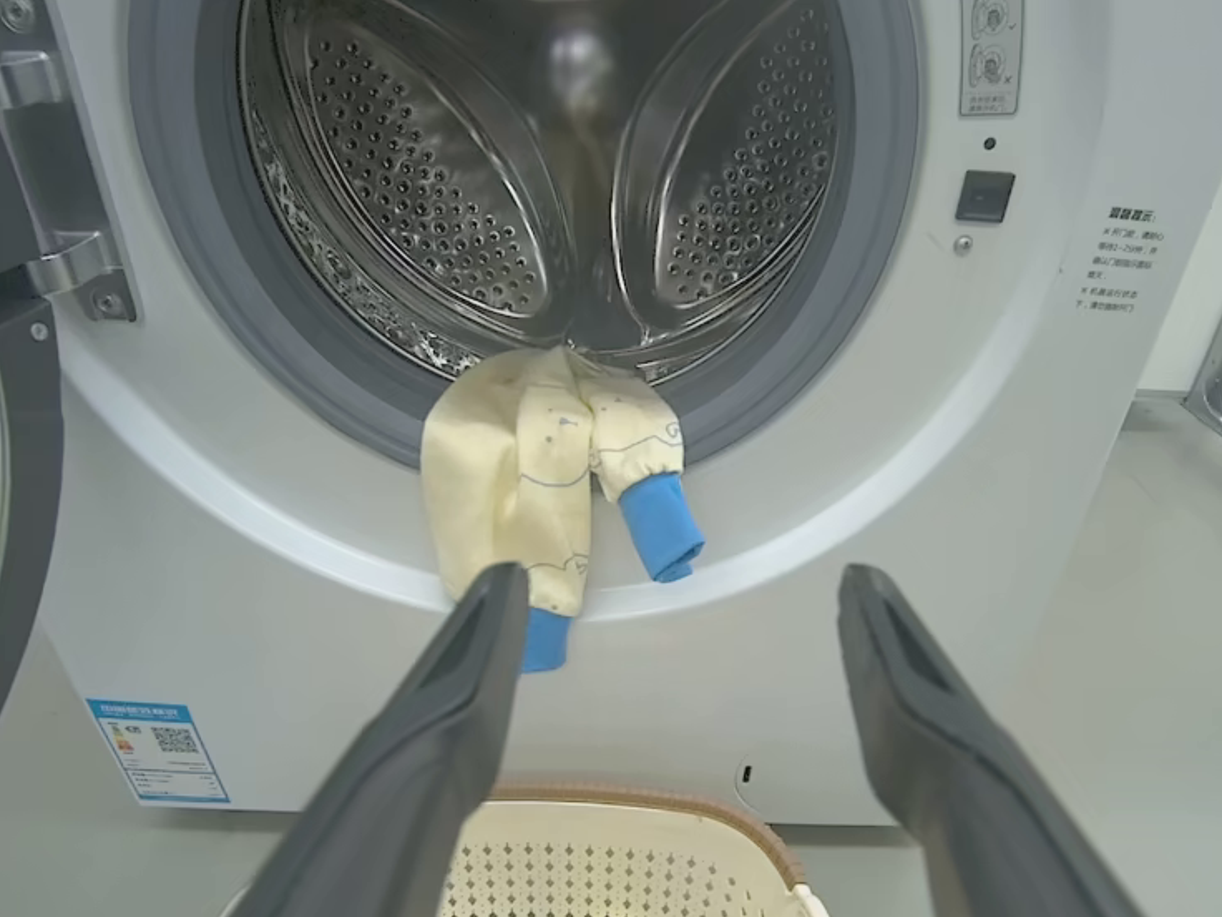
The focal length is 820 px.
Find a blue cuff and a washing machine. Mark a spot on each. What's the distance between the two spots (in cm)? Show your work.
Blue cuff: pixel (654, 502), depth ≈ 41.2 cm
Washing machine: pixel (117, 170), depth ≈ 34.6 cm
Difference across the image ≈ 27.3 cm
Depth difference = 41.2 - 34.6 = 6.6 cm
Straight-line distance = √(difference across the image² + depth difference²) = √(27.3² + 6.6²) = 28.1 cm
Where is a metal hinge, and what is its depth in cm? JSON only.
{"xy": [20, 92], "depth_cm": 31.1}
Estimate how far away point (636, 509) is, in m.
0.415
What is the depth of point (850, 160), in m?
0.358
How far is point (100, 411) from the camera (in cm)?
39.6
